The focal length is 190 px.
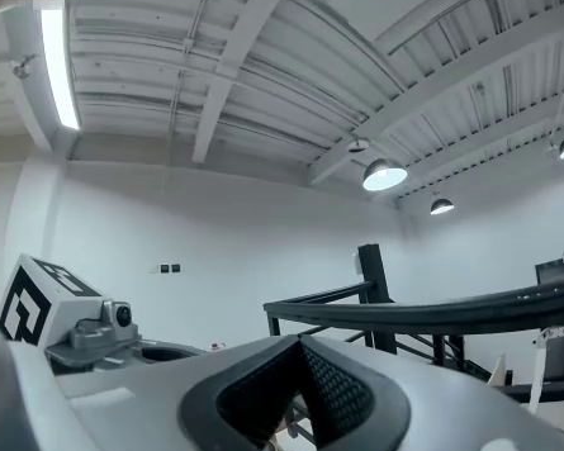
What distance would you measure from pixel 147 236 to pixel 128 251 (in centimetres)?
26.7

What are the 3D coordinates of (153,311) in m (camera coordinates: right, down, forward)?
(-1.391, 0.881, 1.759)

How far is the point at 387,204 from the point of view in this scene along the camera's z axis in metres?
4.687

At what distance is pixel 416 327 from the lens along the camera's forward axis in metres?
0.360

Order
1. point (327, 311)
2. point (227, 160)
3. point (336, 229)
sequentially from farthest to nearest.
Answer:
point (336, 229) → point (227, 160) → point (327, 311)

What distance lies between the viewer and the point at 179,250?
208.6 centimetres

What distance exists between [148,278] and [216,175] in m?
1.520

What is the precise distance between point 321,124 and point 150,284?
2855 millimetres

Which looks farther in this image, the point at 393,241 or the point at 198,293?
the point at 393,241

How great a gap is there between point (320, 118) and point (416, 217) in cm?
433.6

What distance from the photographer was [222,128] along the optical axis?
91.78 inches

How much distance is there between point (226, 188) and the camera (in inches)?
101.45

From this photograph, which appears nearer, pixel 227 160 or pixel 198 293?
pixel 198 293

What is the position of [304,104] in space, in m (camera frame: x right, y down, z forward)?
(0.245, -1.455, 2.099)

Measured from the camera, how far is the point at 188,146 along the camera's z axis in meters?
2.421

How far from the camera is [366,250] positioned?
165.9cm

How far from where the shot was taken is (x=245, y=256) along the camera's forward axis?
2438 millimetres

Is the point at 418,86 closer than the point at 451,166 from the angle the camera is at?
Yes

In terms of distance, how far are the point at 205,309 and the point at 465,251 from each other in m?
5.715

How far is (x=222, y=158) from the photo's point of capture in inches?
104.46

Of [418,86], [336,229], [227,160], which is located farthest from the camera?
[336,229]

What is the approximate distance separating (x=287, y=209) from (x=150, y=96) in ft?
7.507

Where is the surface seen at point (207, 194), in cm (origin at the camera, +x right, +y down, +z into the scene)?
(-96.7, -40.6, 242.7)
